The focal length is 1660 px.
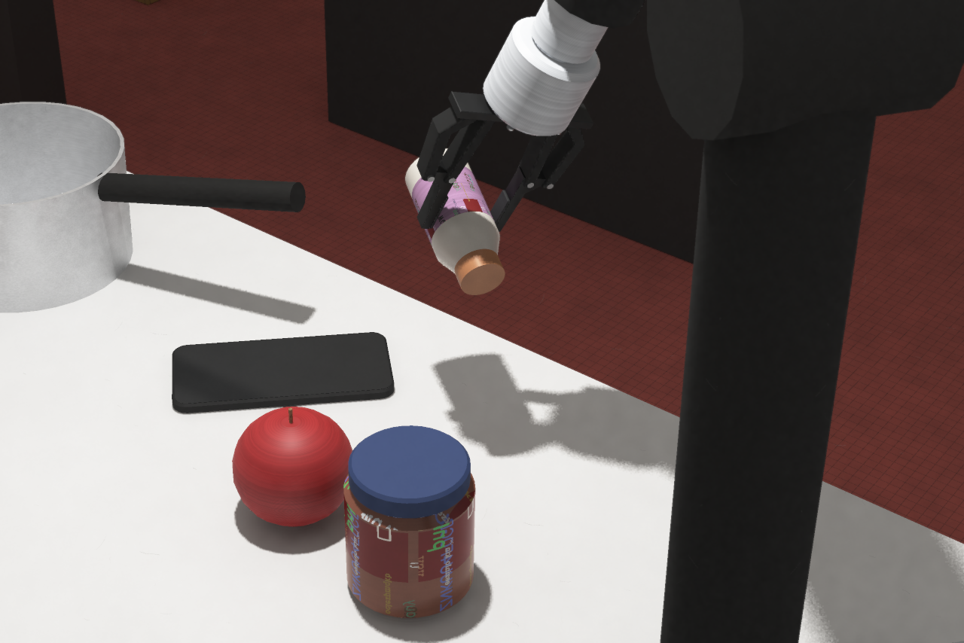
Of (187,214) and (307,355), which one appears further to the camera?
(187,214)

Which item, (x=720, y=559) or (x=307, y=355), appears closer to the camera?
(x=720, y=559)

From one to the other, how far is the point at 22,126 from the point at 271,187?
28.9 cm

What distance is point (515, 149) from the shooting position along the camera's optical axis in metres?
2.778

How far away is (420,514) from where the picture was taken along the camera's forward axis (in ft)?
3.127

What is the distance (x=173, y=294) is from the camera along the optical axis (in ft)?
4.234

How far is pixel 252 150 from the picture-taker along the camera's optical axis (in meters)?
2.941

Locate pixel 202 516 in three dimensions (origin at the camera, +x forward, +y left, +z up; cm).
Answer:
(107.5, 18.1, -12.7)

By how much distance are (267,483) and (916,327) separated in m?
1.693

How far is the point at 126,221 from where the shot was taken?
1.308 metres

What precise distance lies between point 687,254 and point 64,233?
1.547 metres

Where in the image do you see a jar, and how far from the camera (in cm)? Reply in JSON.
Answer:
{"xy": [410, 522], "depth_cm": 95.6}

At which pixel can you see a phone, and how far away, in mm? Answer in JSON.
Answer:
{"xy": [281, 372], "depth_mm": 1194}

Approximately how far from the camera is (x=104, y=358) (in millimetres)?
1218

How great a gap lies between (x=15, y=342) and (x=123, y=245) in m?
0.124

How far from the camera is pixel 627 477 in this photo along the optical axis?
111.6 centimetres

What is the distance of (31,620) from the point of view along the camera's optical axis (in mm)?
994

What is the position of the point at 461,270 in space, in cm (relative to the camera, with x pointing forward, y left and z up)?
(105.6, 1.3, 3.2)

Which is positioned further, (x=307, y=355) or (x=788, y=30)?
(x=307, y=355)
